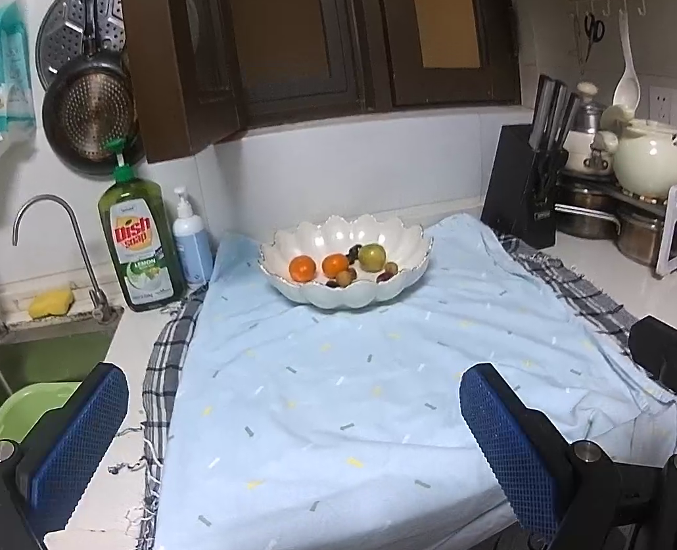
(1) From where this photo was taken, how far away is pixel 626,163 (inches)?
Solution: 22.6 inches
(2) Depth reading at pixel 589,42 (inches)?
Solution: 25.6 inches
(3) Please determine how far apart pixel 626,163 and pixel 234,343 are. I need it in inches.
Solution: 28.7 inches
